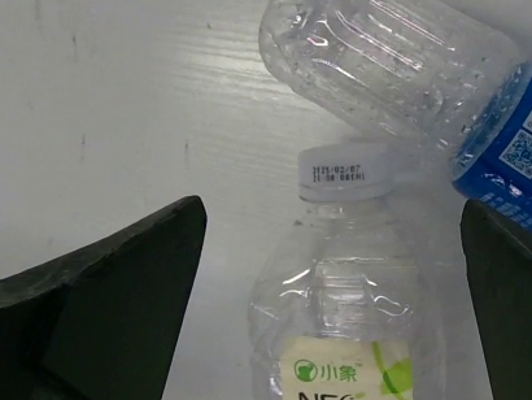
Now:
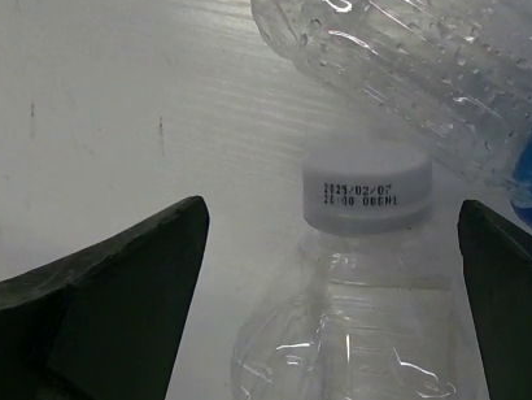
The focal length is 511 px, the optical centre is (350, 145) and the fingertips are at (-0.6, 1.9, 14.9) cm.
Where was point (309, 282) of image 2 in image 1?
[303, 242]
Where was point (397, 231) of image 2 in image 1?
[367, 199]
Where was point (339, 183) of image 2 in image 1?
[323, 165]
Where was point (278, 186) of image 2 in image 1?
[277, 188]
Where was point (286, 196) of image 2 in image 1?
[283, 196]
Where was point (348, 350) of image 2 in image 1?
[333, 287]
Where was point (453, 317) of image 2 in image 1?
[411, 263]
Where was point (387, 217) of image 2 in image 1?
[358, 188]
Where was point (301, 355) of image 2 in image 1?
[299, 295]
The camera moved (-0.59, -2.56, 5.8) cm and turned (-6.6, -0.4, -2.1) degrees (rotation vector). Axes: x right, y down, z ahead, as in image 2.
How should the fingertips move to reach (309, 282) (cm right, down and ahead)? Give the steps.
Match in image 1: (303, 242)
Lens distortion: small
With the camera's turn undone = (303, 242) rotated by (6.6, 0.4, 2.1) degrees = (305, 180)
Parallax in y = 180 − 282 = -102 px
Pixels from centre = 180 − 145 = 35 px
Depth = (focal length × move down − pixels from centre × move ahead) / parallax = (511 × (-2.56) − 35 × 5.8) / (-102) = (-1308.16 − 203) / (-102) = -1511.16 / (-102) = 14.8 cm
Right of the camera = (x − centre x) × depth / focal length = (309 − 350) × 14.8 / 511 = -1.2 cm
Down from the camera = (y − centre y) × depth / focal length = (282 − 145) × 14.8 / 511 = 4.0 cm
Offset = (right, down, depth) − fingertips = (-1.2, 4.0, 14.8) − (-0.6, 1.9, 14.9) = (-0.6, 2.1, -0.1) cm
Is that point where the fingertips would close? maybe
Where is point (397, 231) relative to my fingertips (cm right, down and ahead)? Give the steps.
Match in image 1: (367, 199)
Lens distortion: small
With the camera's turn undone = (367, 199) rotated by (6.6, 0.4, 2.1) degrees = (370, 141)
Parallax in y = 141 − 231 = -90 px
Pixels from centre = 141 − 145 = -4 px
Depth = (focal length × move down − pixels from centre × move ahead) / parallax = (511 × (-2.56) − (-4) × 5.8) / (-90) = (-1308.16 − (-23.2)) / (-90) = -1284.96 / (-90) = 14.3 cm
Right of the camera = (x − centre x) × depth / focal length = (397 − 350) × 14.3 / 511 = 1.3 cm
Down from the camera = (y − centre y) × depth / focal length = (231 − 145) × 14.3 / 511 = 2.4 cm
Offset = (right, down, depth) − fingertips = (1.3, 2.4, 14.3) − (-0.6, 1.9, 14.9) = (1.9, 0.5, -0.6) cm
Is that point where the fingertips would close? yes
